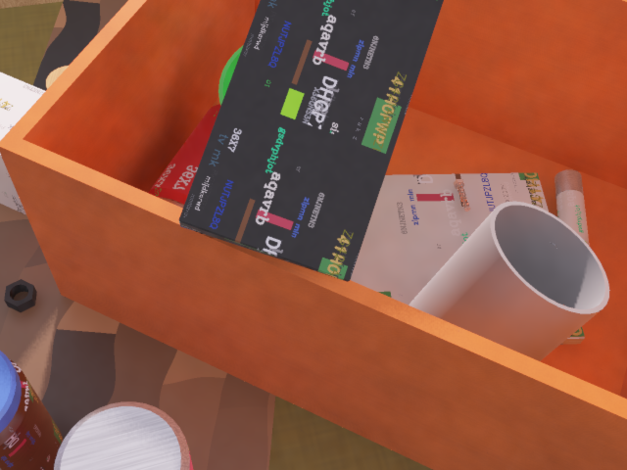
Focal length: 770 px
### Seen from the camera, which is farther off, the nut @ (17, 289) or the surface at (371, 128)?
Depth comparison of the nut @ (17, 289) and the surface at (371, 128): the farther is the nut @ (17, 289).

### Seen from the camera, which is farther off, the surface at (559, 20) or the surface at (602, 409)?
Depth comparison of the surface at (559, 20) and the surface at (602, 409): the farther is the surface at (559, 20).

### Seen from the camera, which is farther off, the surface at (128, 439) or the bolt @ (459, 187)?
Depth comparison of the surface at (128, 439) and the bolt @ (459, 187): the farther is the bolt @ (459, 187).

